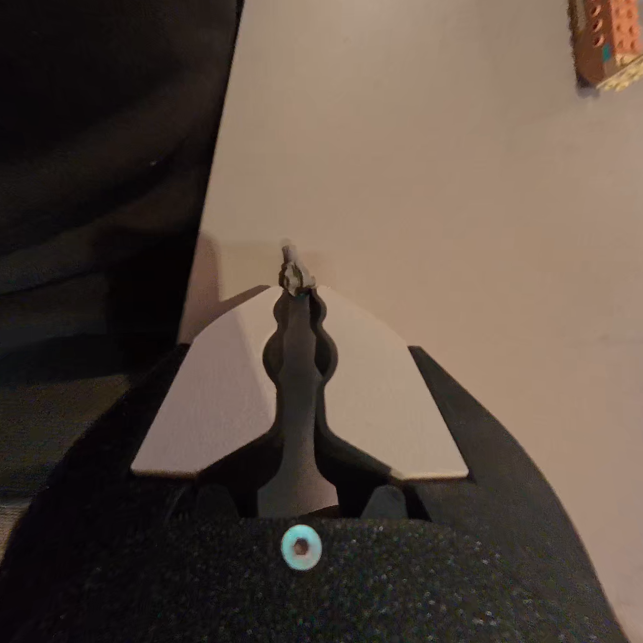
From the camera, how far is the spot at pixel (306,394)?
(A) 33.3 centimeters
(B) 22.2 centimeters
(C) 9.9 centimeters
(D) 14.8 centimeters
D
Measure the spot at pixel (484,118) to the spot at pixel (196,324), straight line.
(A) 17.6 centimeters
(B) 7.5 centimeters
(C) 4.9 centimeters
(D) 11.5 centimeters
A
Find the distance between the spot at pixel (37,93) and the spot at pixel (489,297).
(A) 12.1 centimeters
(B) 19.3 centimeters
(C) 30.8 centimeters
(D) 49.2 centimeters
B
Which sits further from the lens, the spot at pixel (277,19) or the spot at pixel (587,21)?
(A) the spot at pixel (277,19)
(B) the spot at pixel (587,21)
B
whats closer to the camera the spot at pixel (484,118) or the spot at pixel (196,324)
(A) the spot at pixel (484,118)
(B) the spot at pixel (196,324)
B
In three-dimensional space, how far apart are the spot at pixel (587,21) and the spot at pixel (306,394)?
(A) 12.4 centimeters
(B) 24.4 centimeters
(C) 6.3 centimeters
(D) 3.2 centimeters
B
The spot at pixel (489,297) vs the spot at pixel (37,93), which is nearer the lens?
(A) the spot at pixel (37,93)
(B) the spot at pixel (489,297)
A
